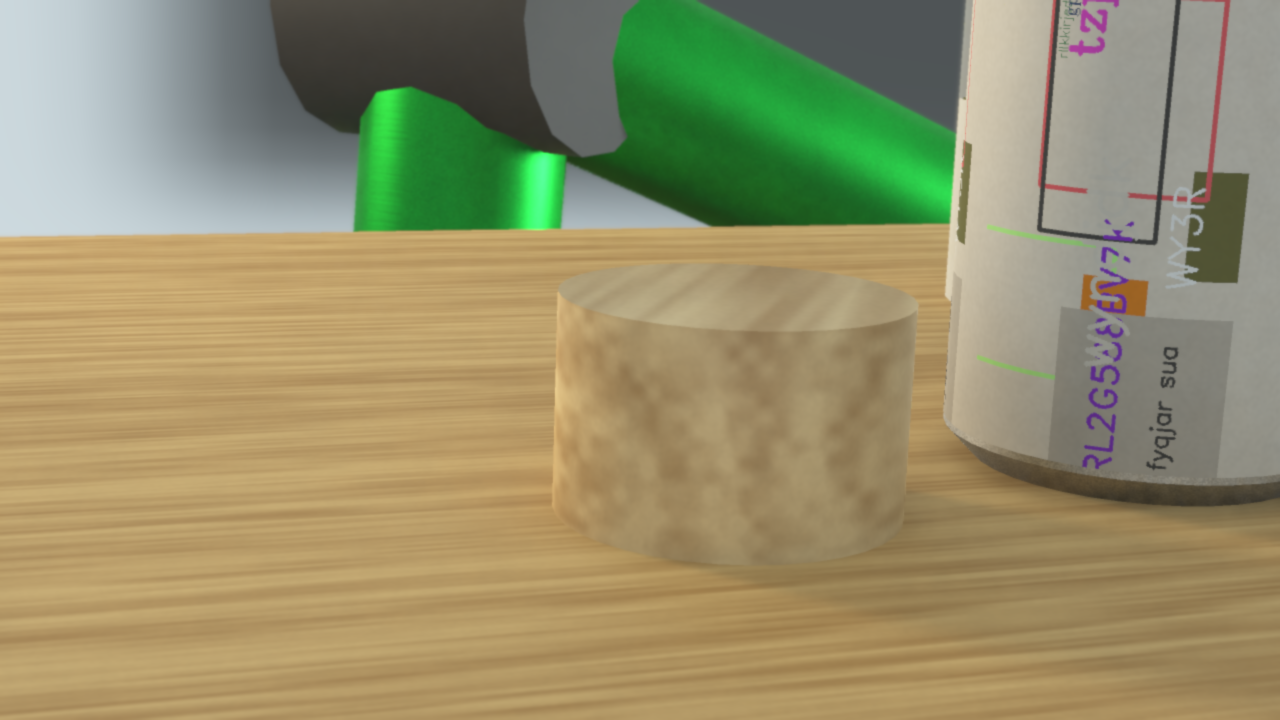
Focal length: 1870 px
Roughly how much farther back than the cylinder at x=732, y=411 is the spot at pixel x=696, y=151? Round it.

37 cm

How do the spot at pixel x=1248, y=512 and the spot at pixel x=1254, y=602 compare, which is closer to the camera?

The spot at pixel x=1254, y=602

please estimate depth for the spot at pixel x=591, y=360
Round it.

21 cm

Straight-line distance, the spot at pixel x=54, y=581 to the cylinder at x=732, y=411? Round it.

7 cm

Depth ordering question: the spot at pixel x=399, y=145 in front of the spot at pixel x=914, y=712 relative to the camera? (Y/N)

N

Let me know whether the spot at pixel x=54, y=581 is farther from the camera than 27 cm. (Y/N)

N

